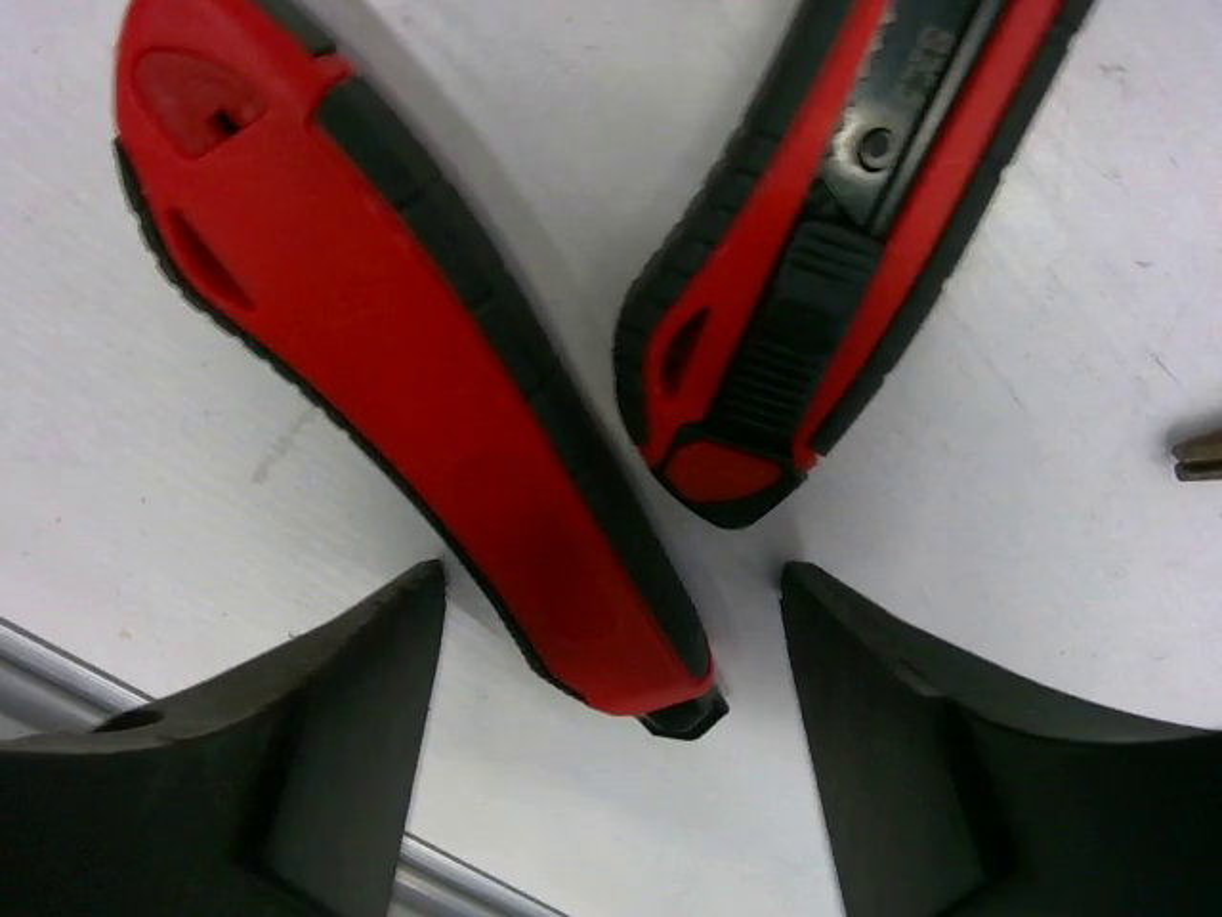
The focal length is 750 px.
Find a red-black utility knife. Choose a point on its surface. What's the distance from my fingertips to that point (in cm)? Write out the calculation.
Where the fingertips would meet: pixel (610, 582), depth ≈ 14.9 cm
Red-black utility knife: pixel (795, 281), depth ≈ 10.1 cm
Ahead = object depth - fingertip depth = 10.1 - 14.9 = -4.8 cm
Right of the fingertips ≈ 2.6 cm
Down from the fingertips ≈ -4.8 cm
Total distance = √(ahead² + right² + down²) = √((-4.8)² + 2.6² + (-4.8)²) = 7.3 cm
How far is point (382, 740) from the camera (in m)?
0.110
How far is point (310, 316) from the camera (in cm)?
10.3
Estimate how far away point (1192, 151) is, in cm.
10.6
